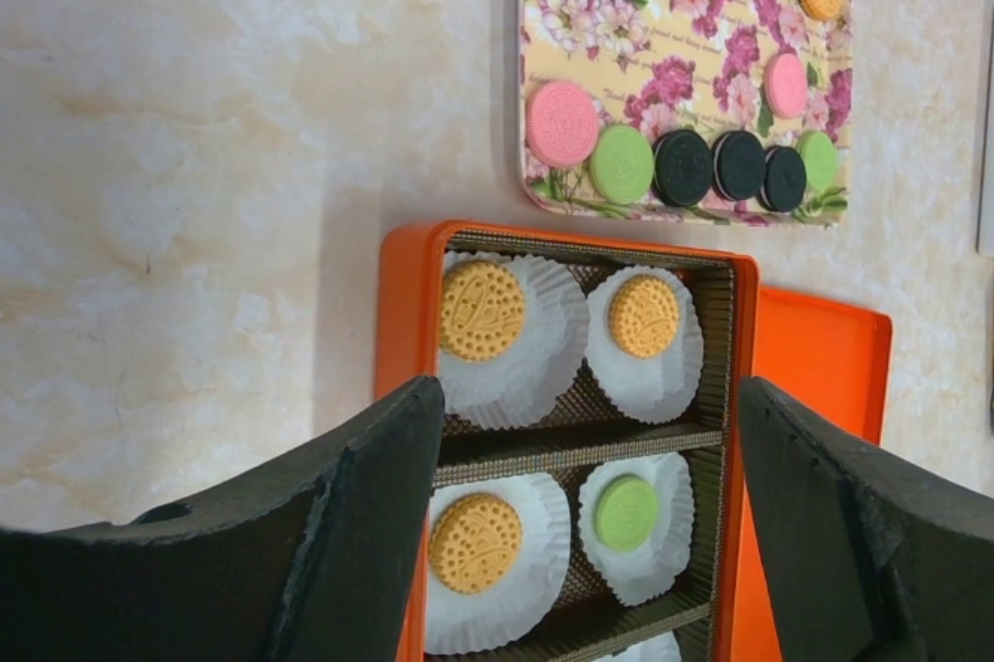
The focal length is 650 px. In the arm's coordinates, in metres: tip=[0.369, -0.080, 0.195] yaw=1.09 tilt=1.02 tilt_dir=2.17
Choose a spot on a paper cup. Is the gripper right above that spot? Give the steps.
Paper cup: pixel (482, 620)
Where the gripper would land: (349, 343)
Error right in the picture ~ 0.062 m
Error up in the picture ~ -0.143 m
Picture right, in the arm's axes = (cos(yaw), sin(yaw)) = (cos(1.09), sin(1.09)) = (0.462, 0.887)
Picture up, in the arm's axes = (-sin(yaw), cos(yaw)) = (-0.887, 0.462)
Move = error right * picture right + error up * picture up = 0.062 * (0.462, 0.887) + (-0.143) * (-0.887, 0.462) = (0.155, -0.011) m
Goal = tip + move = (0.369, -0.080) + (0.155, -0.011) = (0.524, -0.091) m
Length of the move = sqrt(0.155**2 + (-0.011)**2) = 0.155 m
Lined up (within 0.02 m)? 0.155 >= 0.02, so no
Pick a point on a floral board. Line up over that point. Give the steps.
Floral board: pixel (662, 32)
Where the gripper would land: (349, 343)
Error right in the picture ~ 0.181 m
Error up in the picture ~ 0.180 m
Picture right, in the arm's axes = (cos(yaw), sin(yaw)) = (cos(1.09), sin(1.09)) = (0.462, 0.887)
Picture up, in the arm's axes = (-sin(yaw), cos(yaw)) = (-0.887, 0.462)
Move = error right * picture right + error up * picture up = 0.181 * (0.462, 0.887) + 0.180 * (-0.887, 0.462) = (-0.076, 0.244) m
Goal = tip + move = (0.369, -0.080) + (-0.076, 0.244) = (0.293, 0.164) m
Length of the move = sqrt((-0.076)**2 + 0.244**2) = 0.256 m
Lined up before moving (within 0.02 m)? 0.256 >= 0.02, so no
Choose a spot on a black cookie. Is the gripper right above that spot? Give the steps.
Black cookie: pixel (684, 155)
Where the gripper would land: (349, 343)
Error right in the picture ~ 0.192 m
Error up in the picture ~ 0.106 m
Picture right, in the arm's axes = (cos(yaw), sin(yaw)) = (cos(1.09), sin(1.09)) = (0.462, 0.887)
Picture up, in the arm's axes = (-sin(yaw), cos(yaw)) = (-0.887, 0.462)
Move = error right * picture right + error up * picture up = 0.192 * (0.462, 0.887) + 0.106 * (-0.887, 0.462) = (-0.005, 0.219) m
Goal = tip + move = (0.369, -0.080) + (-0.005, 0.219) = (0.364, 0.139) m
Length of the move = sqrt((-0.005)**2 + 0.219**2) = 0.219 m
Lined up (within 0.02 m)? 0.219 >= 0.02, so no
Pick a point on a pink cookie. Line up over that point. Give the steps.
Pink cookie: pixel (561, 103)
Where the gripper would land: (349, 343)
Error right in the picture ~ 0.105 m
Error up in the picture ~ 0.123 m
Picture right, in the arm's axes = (cos(yaw), sin(yaw)) = (cos(1.09), sin(1.09)) = (0.462, 0.887)
Picture up, in the arm's axes = (-sin(yaw), cos(yaw)) = (-0.887, 0.462)
Move = error right * picture right + error up * picture up = 0.105 * (0.462, 0.887) + 0.123 * (-0.887, 0.462) = (-0.061, 0.150) m
Goal = tip + move = (0.369, -0.080) + (-0.061, 0.150) = (0.308, 0.070) m
Length of the move = sqrt((-0.061)**2 + 0.150**2) = 0.162 m
Lined up before moving (within 0.02 m)? 0.162 >= 0.02, so no
